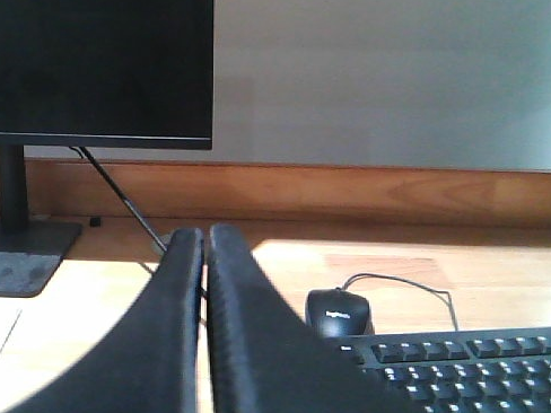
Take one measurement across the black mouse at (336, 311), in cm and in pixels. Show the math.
Real size ≈ 5.9 cm
Edges: (307, 314), (370, 309)
Size in the image = √((370 - 307)² + (314 - 309)²) = 63 px
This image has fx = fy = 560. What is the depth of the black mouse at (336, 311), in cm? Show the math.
Distance = focal length × real size / size in the image = 560 × 5.9 / 63 = 52.4 cm
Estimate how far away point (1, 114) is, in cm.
60.9
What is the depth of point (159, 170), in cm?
79.8
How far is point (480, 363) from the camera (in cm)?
46.1
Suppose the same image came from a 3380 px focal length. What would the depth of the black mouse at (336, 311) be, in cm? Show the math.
Distance = focal length × real size / size in the image = 3380 × 5.9 / 63 = 316.5 cm
